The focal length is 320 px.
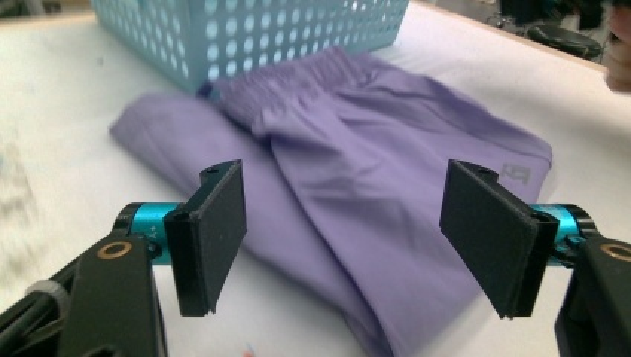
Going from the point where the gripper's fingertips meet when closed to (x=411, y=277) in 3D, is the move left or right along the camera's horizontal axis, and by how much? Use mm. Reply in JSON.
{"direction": "right", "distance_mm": 30}

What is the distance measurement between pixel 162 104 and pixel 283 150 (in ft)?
0.286

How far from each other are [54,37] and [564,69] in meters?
0.594

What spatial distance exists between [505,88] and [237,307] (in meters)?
0.362

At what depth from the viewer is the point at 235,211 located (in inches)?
3.77

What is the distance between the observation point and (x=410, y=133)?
0.734 feet

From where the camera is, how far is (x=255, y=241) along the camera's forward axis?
0.482 feet

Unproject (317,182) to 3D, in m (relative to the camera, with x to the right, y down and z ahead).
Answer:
(0.002, 0.002, 0.160)

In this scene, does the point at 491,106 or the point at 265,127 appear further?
the point at 491,106

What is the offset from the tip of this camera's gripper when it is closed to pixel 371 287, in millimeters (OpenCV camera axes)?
(12, 37, 16)

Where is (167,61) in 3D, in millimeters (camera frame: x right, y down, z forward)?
(-111, -87, 242)

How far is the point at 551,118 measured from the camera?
0.315 metres

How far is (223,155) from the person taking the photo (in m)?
0.179

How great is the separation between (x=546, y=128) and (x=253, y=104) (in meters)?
0.273

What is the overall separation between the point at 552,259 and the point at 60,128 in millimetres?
248

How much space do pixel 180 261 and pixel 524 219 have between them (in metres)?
0.078

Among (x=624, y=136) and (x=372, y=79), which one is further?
(x=624, y=136)

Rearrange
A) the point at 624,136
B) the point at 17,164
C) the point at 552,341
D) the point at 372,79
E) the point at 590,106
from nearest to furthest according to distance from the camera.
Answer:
1. the point at 552,341
2. the point at 17,164
3. the point at 372,79
4. the point at 624,136
5. the point at 590,106

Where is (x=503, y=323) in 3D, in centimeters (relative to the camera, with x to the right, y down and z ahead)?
(8.5, 6.6, 14.4)

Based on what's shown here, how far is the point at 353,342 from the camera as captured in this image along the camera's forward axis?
5.01 inches

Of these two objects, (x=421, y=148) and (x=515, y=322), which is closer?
(x=515, y=322)

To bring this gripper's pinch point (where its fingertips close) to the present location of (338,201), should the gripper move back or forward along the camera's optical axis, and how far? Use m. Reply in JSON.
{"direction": "forward", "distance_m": 0.041}

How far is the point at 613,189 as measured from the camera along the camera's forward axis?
23.8 cm

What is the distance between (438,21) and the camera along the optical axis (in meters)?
0.517

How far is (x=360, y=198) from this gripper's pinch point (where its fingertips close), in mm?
39

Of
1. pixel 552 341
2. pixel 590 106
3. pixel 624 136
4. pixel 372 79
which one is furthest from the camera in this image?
pixel 590 106

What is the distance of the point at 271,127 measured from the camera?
0.583ft
